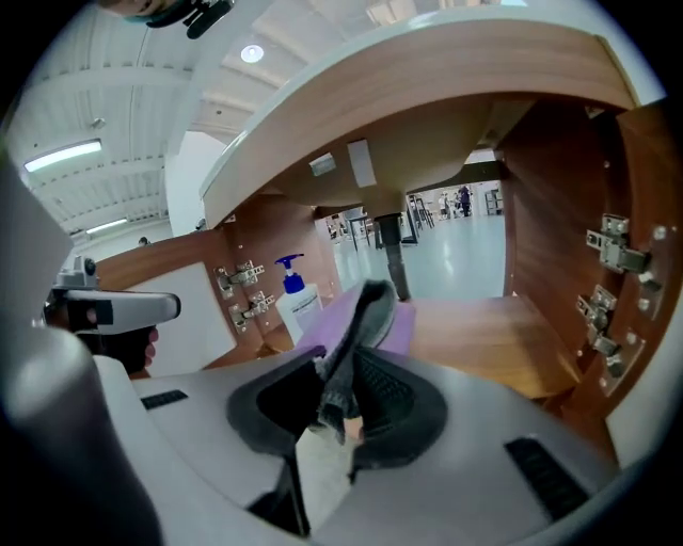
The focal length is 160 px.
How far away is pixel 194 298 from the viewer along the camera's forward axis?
0.214m

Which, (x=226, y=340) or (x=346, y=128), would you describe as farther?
(x=226, y=340)

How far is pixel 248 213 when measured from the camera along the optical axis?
323mm

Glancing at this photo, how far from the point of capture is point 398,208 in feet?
0.815

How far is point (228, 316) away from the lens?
0.866 feet

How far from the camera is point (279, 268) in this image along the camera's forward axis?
1.275 feet

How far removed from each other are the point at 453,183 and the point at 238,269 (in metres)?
0.533

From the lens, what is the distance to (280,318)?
1.222ft

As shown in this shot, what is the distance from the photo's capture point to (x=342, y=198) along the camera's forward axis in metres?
0.254

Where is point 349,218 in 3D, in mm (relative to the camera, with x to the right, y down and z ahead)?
(77, -635, 1927)

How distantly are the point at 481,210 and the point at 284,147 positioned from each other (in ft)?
20.475

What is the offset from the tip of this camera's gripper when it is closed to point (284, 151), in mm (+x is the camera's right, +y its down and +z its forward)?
(-46, -158, 14)

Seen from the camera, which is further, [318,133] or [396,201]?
[396,201]

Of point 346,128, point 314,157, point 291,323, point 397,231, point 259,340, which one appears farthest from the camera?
point 259,340

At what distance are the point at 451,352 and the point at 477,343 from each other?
0.041 metres

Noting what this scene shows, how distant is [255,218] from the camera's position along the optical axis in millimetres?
340

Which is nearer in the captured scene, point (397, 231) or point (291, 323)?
point (291, 323)

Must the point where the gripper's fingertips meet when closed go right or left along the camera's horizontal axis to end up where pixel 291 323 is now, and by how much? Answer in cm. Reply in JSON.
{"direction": "left", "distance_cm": 7.0}

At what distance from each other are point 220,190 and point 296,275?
0.586 feet

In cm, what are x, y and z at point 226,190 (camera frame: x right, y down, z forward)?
(-16.4, -11.2, 18.4)

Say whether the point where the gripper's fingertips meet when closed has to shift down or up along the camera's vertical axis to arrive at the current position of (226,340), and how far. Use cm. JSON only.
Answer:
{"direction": "down", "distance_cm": 8.4}

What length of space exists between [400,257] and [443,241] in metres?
1.576

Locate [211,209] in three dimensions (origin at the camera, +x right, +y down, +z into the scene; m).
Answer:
(-0.231, -0.105, 0.226)

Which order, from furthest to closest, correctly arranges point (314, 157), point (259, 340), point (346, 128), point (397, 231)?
point (259, 340) → point (397, 231) → point (314, 157) → point (346, 128)

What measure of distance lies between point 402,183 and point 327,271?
1.329ft

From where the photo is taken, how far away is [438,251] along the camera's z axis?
123.4cm

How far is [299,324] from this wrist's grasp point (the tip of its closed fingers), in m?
0.140
